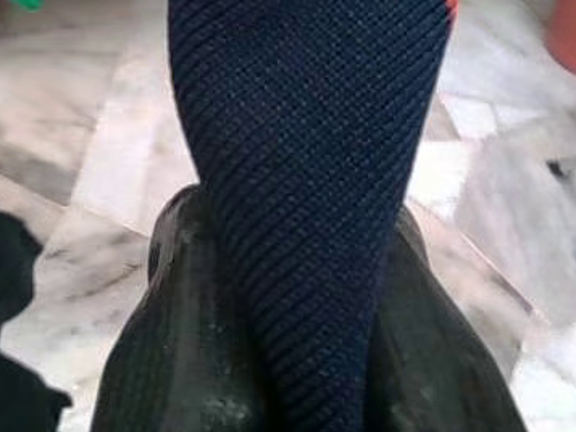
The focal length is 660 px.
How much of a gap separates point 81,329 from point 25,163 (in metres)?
0.32

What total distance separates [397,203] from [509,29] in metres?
1.26

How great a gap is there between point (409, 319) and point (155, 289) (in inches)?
1.01

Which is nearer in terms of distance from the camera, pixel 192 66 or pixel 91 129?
pixel 192 66

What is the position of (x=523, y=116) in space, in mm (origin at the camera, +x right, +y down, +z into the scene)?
(385, -164, 1085)

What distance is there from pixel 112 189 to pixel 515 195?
0.61 m

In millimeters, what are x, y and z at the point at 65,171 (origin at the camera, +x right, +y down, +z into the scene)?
(-350, -70, 991)

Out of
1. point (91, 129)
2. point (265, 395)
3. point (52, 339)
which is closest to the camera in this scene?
point (265, 395)

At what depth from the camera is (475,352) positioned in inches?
2.48

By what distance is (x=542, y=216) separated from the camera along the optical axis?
97.6 cm

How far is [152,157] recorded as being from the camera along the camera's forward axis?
1014 millimetres

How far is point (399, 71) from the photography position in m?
0.06

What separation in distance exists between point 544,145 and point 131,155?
654mm

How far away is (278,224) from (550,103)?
1.15 meters

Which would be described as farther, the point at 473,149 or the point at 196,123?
the point at 473,149

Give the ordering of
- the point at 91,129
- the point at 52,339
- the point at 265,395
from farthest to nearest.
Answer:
the point at 91,129, the point at 52,339, the point at 265,395

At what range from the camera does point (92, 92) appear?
1.09m

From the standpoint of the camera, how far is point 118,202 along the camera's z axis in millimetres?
963

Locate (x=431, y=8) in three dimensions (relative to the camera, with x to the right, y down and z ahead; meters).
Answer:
(0.013, -0.019, 0.059)

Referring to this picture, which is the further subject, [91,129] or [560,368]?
[91,129]

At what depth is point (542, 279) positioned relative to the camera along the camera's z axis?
0.92 metres

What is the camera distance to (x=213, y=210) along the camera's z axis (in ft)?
0.21

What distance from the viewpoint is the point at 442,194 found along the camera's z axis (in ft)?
3.25
